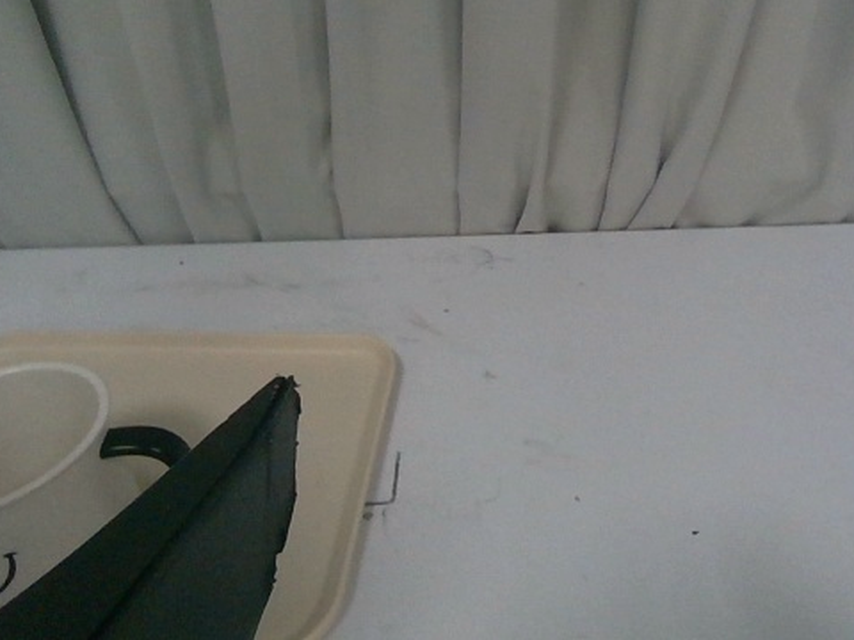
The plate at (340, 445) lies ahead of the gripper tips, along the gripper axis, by 8.7 inches.
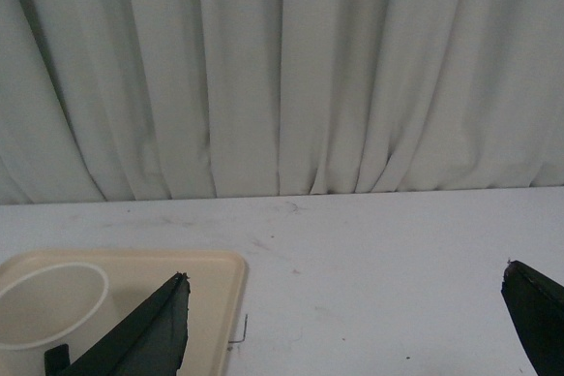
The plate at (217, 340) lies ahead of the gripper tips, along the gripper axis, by 7.2 inches.
